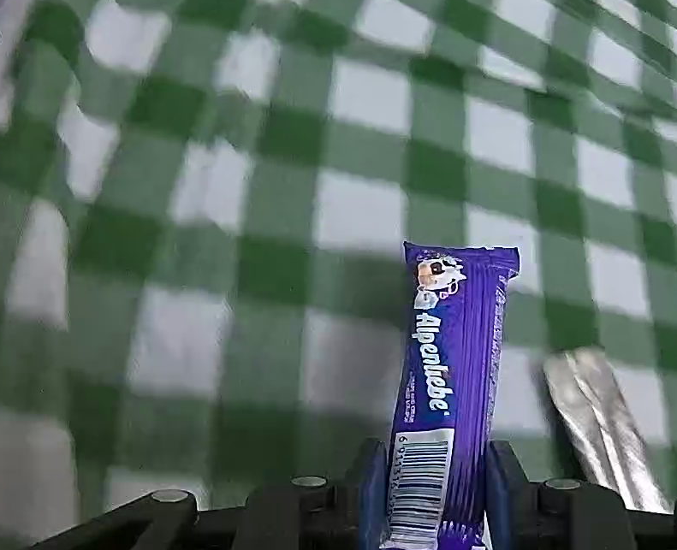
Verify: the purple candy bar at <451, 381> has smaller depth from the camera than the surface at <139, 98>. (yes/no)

yes

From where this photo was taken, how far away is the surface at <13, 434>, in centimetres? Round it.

Around 15 centimetres.

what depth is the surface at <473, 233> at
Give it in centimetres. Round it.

Depth: 25 centimetres.

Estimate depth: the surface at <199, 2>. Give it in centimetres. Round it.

Somewhere near 25 centimetres.

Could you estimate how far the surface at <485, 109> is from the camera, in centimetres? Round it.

It's about 28 centimetres away.

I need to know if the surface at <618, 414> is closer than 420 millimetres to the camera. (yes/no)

yes

